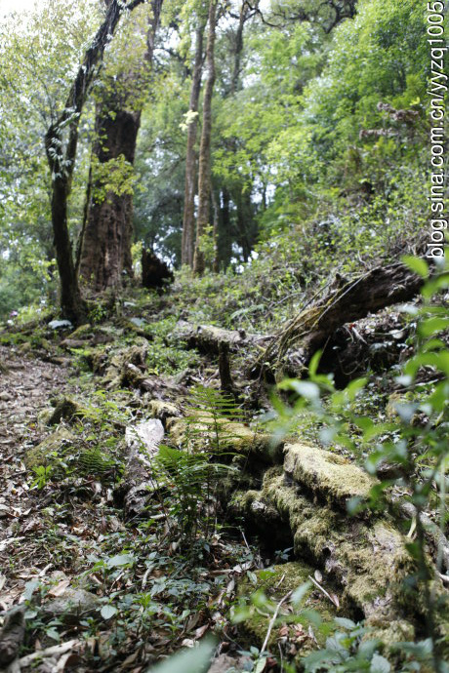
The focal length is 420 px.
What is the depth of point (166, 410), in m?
3.922
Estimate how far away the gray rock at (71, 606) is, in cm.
160.2
